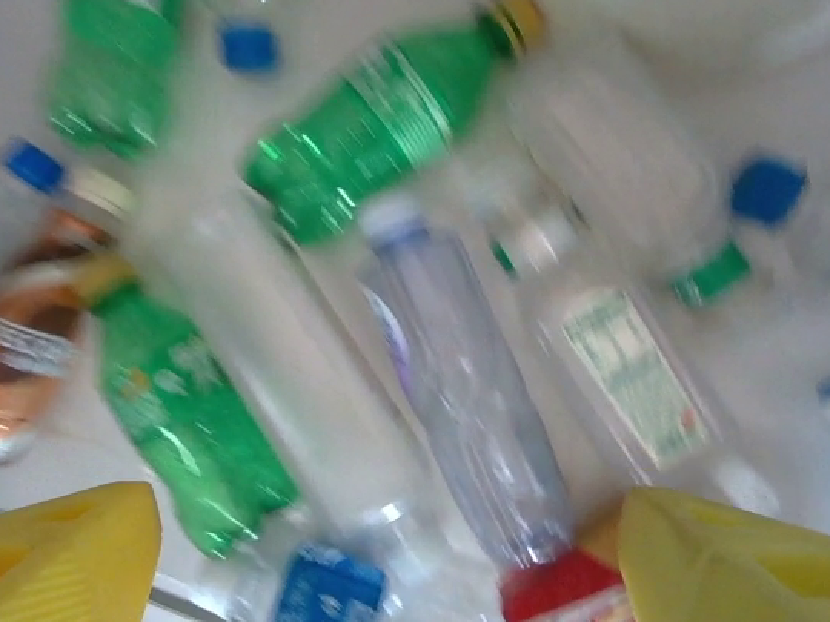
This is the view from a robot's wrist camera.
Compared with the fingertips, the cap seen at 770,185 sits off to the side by 0.17 m right.
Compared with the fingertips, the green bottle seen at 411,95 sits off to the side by 0.01 m right.
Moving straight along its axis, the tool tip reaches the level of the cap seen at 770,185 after 0.20 m.
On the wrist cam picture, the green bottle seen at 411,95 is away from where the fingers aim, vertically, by 0.03 m up.
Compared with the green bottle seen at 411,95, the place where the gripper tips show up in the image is lower.
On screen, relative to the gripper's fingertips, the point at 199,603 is lower.
